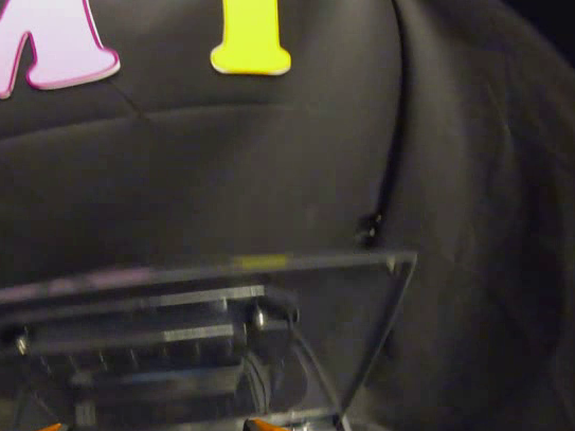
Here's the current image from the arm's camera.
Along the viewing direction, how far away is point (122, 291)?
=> The camera is 17.4 cm from point (122, 291).
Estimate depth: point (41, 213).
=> Its depth is about 52.5 cm.
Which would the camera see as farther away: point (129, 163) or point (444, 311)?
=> Point (444, 311), I'd say.
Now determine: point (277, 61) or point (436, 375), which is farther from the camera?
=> It would be point (436, 375).
